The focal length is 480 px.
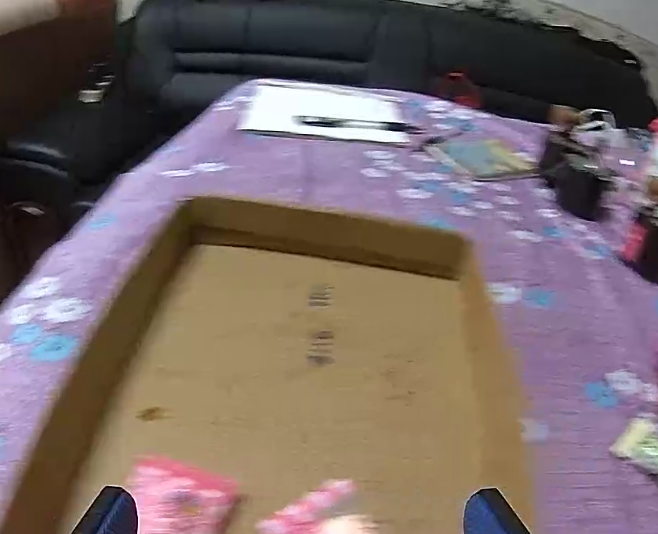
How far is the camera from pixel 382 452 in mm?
217

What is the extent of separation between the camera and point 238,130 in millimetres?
533

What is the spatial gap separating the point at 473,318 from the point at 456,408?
0.219ft

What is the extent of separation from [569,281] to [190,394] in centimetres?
30.4

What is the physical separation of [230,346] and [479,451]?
148 mm

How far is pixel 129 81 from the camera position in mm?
1443

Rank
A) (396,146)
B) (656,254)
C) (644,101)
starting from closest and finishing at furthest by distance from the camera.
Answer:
(656,254) < (396,146) < (644,101)

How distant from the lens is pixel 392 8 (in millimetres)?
1404

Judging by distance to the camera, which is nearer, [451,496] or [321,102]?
[451,496]

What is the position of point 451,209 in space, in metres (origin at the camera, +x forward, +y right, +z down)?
(0.432, 0.112, -0.055)

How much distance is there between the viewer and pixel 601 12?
139.9cm

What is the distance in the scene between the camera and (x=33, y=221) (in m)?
1.165

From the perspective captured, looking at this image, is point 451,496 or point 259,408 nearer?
point 451,496

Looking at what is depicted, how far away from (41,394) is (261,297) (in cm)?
14.6

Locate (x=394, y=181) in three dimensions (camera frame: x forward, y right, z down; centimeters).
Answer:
(46.5, 6.3, -8.5)

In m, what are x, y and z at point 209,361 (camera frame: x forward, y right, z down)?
(0.253, -0.065, 0.050)

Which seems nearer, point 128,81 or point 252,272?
point 252,272

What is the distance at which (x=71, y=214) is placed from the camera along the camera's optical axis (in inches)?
44.71

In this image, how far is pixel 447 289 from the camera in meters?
0.331

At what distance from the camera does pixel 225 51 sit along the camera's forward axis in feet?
4.638

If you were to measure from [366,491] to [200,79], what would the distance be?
1.479 m

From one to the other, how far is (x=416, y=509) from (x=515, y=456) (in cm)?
5.2

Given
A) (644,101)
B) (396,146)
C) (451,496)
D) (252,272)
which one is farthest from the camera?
(644,101)
